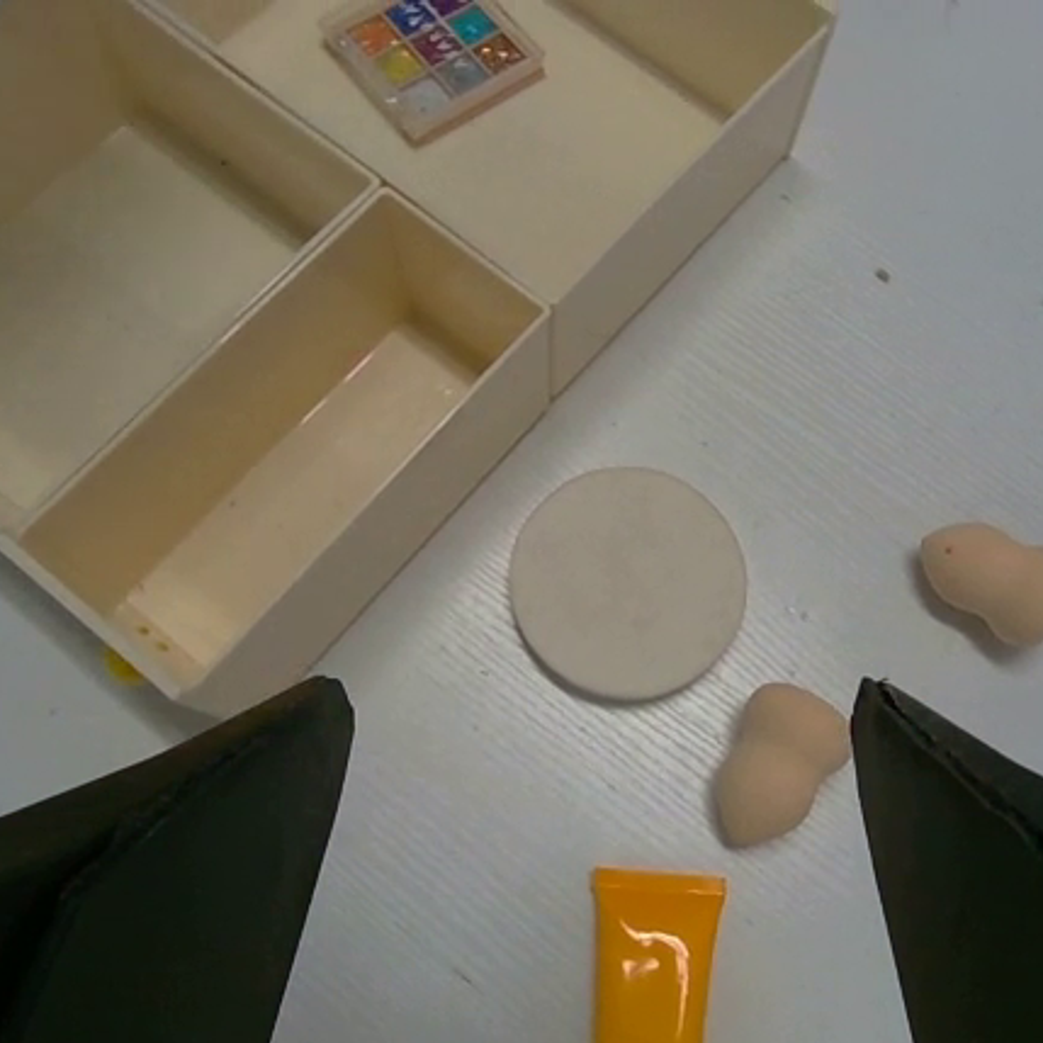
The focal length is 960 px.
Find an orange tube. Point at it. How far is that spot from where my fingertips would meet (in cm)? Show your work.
Where the fingertips would meet: at (599, 704), depth ≈ 14.9 cm
Orange tube: at (657, 922), depth ≈ 32.3 cm
Ahead = object depth − fingertip depth = 32.3 − 14.9 = 17.4 cm
Right of the fingertips ≈ 1.2 cm
Down from the fingertips ≈ 9.4 cm
Total distance = √(ahead² + right² + down²) = √(17.4² + 1.2² + 9.4²) = 19.8 cm
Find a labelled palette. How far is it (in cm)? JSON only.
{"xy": [431, 61], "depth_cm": 41.0}
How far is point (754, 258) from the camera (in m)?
0.406
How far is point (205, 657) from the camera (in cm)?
34.0
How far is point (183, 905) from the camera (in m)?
0.097
